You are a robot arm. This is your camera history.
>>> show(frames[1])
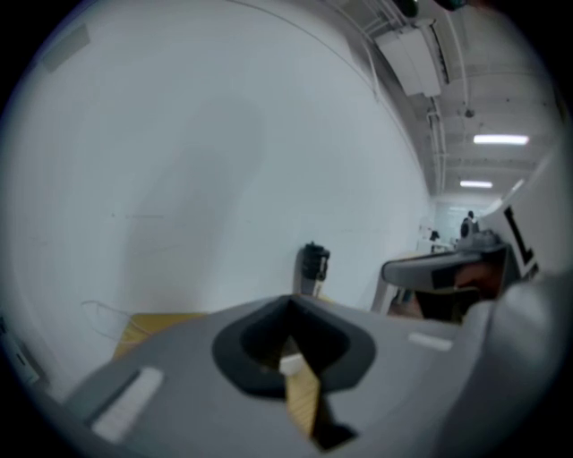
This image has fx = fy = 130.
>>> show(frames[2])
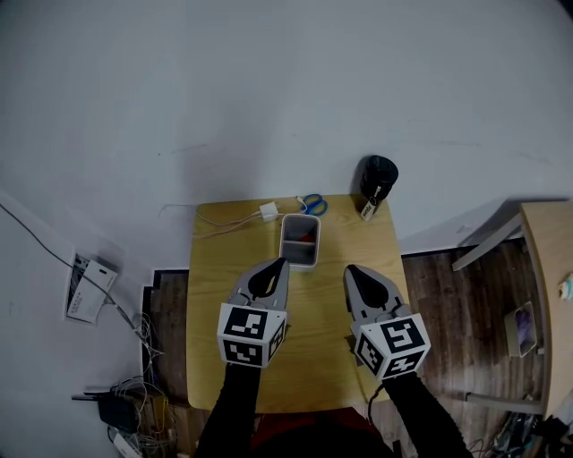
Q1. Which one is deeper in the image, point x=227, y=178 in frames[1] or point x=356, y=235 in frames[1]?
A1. point x=356, y=235 in frames[1]

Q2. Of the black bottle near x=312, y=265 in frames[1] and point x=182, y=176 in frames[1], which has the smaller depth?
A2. point x=182, y=176 in frames[1]

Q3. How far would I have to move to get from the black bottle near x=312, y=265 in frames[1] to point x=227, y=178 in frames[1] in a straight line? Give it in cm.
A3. 33.1

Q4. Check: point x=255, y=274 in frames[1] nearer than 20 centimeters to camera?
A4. No.

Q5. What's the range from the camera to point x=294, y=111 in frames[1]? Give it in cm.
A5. 36.2

